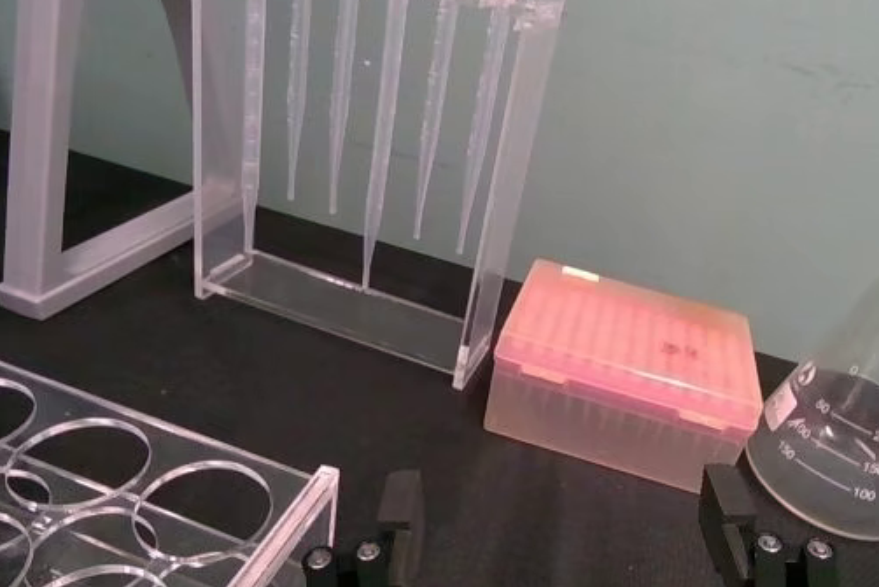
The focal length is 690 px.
From the camera, how far is the conical flask?
1) 18 in 2) 11 in 3) 7 in
2
how wide would u say the pink tip box is
1) 4 in 2) 8 in
1
i need the depth for the pink tip box
1) 18 in 2) 7 in 3) 5 in 4) 12 in
4
how far away is the conical flask at pixel (876, 393) from the pink tip box at pixel (625, 374)
1) 2 in 2) 4 in
2
